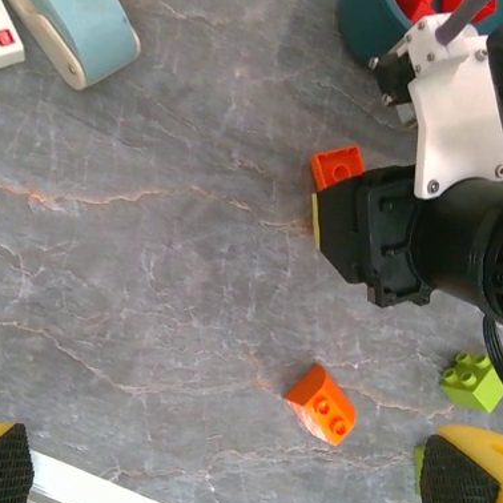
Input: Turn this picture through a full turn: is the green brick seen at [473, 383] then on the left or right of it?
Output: Right.
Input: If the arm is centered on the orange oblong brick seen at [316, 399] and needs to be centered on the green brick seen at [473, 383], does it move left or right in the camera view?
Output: Right.
